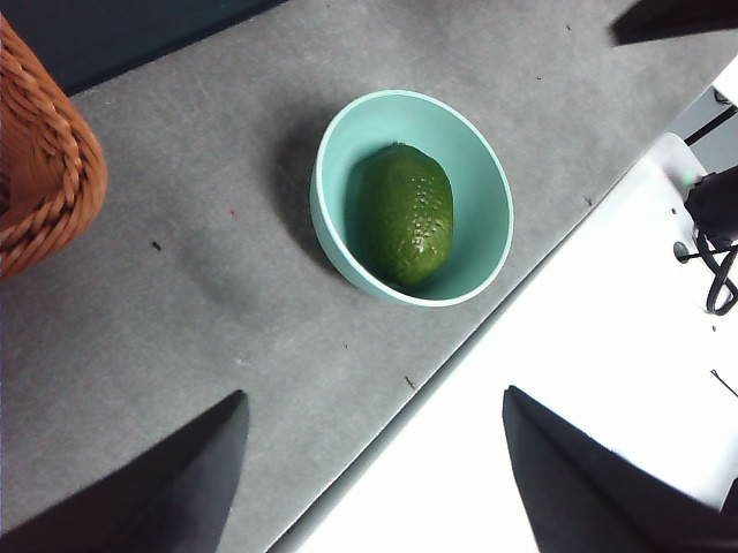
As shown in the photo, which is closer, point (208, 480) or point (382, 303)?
point (208, 480)

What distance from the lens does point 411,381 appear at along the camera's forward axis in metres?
0.310

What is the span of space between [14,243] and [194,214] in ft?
0.320

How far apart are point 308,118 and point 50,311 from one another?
17.7cm

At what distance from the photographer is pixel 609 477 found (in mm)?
81

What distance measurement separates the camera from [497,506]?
314mm

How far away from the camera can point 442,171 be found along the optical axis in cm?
30.2

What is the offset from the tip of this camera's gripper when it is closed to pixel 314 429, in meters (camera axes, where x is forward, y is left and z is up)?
(0.156, 0.035, -0.051)

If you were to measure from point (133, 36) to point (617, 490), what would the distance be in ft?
1.027

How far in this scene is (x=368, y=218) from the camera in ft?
0.951

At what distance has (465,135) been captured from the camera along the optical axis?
0.310 meters

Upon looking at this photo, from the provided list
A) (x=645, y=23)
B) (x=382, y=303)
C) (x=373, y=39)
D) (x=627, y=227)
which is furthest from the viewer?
(x=627, y=227)

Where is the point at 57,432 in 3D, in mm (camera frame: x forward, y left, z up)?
(230, 140, -68)

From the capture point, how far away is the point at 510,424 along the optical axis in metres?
0.114

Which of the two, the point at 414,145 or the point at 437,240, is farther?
the point at 414,145

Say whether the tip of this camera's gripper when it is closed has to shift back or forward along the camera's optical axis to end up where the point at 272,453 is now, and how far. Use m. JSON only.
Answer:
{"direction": "forward", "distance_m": 0.144}

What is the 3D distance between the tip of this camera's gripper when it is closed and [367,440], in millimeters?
178

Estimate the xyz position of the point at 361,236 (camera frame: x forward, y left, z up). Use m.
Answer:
(0.308, 0.010, 0.024)

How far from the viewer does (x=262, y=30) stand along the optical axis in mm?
323

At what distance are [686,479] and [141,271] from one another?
0.400 meters

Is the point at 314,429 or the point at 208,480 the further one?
the point at 314,429

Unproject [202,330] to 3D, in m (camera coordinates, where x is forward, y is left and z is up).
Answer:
(0.266, 0.089, -0.027)

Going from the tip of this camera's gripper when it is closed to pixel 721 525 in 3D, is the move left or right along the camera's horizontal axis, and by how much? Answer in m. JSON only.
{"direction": "right", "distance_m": 0.044}

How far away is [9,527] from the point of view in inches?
8.46

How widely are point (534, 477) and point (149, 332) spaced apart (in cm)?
20.9

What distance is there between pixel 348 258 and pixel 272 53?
15.5 centimetres

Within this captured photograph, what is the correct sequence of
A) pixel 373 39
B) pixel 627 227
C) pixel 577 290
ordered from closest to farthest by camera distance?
pixel 373 39 < pixel 577 290 < pixel 627 227
